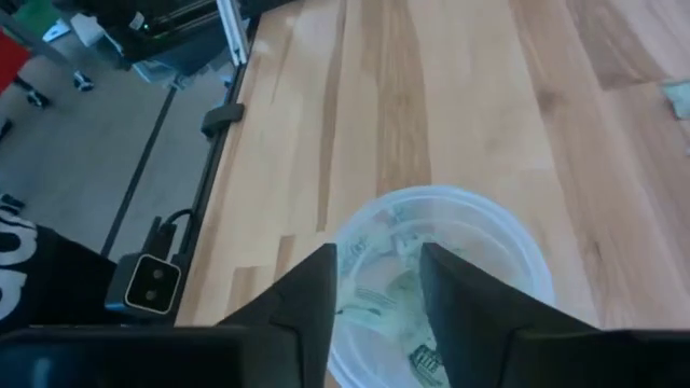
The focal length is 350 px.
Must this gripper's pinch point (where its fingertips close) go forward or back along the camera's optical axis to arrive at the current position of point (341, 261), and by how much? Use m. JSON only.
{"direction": "forward", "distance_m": 0.078}

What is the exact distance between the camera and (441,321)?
0.09 meters

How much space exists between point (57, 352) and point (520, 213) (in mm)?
254

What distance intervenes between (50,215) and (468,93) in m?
2.60

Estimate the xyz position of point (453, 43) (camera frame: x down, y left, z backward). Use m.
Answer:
(-0.152, -0.108, -0.346)

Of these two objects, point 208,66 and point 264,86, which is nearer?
point 264,86

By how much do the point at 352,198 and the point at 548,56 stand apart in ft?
0.68

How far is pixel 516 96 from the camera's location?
28.7 cm

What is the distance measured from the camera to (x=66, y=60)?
3.11 m

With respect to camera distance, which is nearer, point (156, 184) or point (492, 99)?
point (492, 99)

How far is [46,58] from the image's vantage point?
10.806ft

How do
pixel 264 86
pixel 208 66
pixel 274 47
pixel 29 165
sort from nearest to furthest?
pixel 264 86, pixel 274 47, pixel 208 66, pixel 29 165

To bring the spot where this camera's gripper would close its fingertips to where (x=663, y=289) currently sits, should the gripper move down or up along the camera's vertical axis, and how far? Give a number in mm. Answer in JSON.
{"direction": "down", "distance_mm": 33}

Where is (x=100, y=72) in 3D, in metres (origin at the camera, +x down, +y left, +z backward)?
(-1.016, 2.002, -2.845)

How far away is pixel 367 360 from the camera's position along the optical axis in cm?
16.7

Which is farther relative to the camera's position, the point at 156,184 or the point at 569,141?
the point at 156,184

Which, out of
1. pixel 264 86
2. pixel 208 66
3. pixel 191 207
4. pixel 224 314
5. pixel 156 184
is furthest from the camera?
pixel 156 184

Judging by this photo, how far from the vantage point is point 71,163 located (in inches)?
90.20

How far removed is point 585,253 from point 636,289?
30 millimetres

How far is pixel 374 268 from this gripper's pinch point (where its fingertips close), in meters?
0.09

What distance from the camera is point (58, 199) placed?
2136 millimetres

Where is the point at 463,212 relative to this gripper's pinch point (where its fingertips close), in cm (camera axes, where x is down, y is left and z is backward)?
(-1.0, -4.8, -6.4)

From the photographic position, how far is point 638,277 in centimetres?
19.8

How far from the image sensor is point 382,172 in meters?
0.30

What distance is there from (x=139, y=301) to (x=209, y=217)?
0.10 metres

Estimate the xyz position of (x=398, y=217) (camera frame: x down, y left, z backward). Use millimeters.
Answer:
(11, -29, -188)

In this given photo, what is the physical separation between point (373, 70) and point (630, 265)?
278 mm
